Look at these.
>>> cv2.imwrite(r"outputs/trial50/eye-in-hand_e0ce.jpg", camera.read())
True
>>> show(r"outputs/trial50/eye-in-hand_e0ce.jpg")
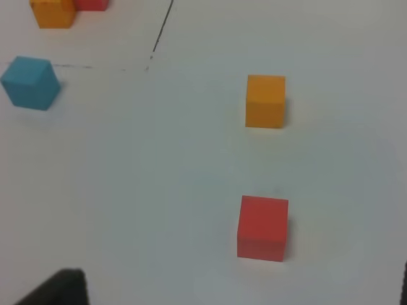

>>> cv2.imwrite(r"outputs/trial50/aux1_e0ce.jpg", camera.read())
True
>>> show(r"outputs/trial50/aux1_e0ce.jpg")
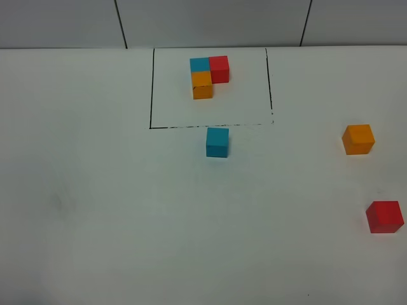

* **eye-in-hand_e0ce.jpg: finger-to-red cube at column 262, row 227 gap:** 214 mm
